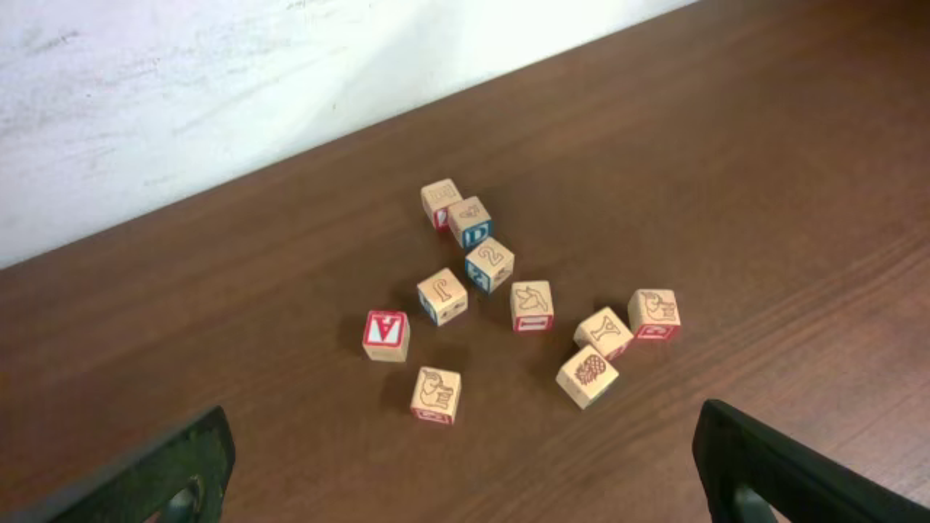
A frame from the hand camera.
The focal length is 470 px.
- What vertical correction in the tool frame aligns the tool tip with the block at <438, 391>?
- 15.9 centimetres down.
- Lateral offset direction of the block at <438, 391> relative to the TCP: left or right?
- Left.
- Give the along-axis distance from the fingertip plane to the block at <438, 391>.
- Approx. 19.2 centimetres.
